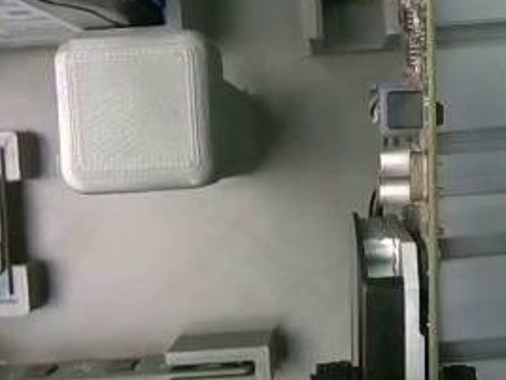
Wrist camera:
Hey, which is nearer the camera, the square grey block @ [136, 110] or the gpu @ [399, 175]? The square grey block
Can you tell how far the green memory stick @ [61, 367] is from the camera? About 0.266 m
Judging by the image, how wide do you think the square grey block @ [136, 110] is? About 0.028 m
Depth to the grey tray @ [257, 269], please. About 0.277 m
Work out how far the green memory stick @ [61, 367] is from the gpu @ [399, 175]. About 0.172 m
